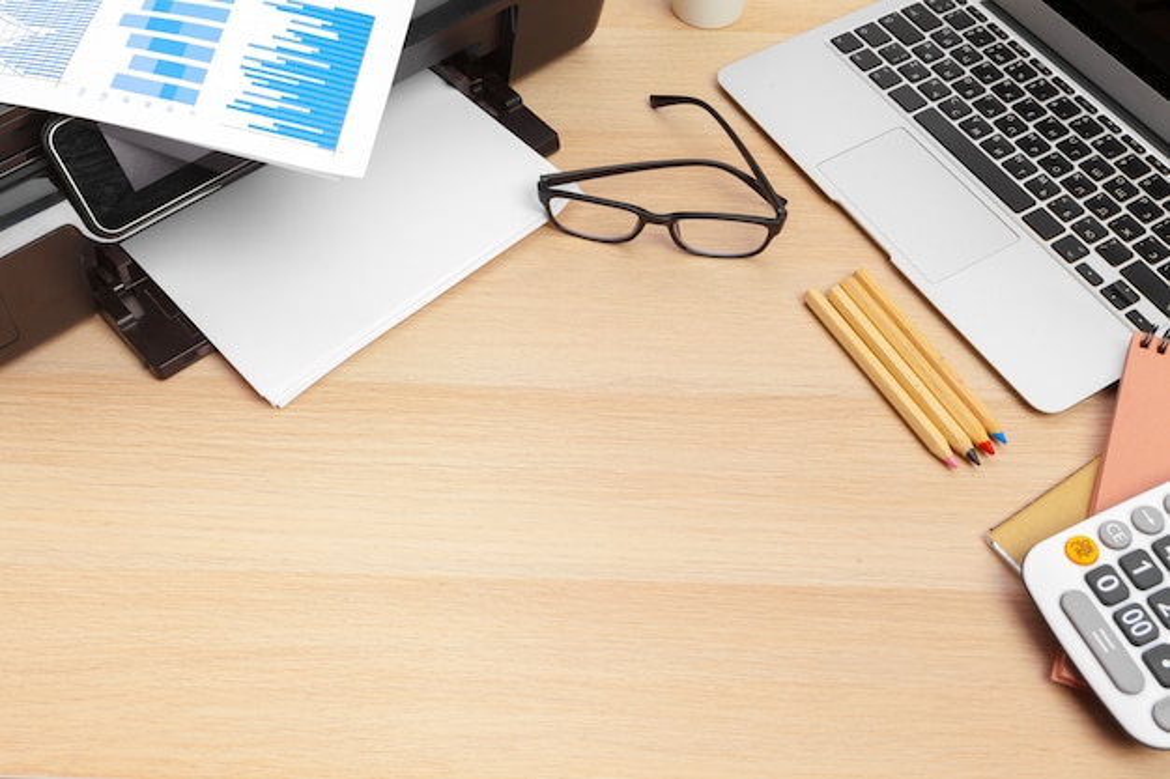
The width of the black smartphone is 5.5 cm.
In camera coordinates, the black smartphone has a depth of 93.0 cm.
Tip to tip, the eyeglasses measures about 14.2 cm.
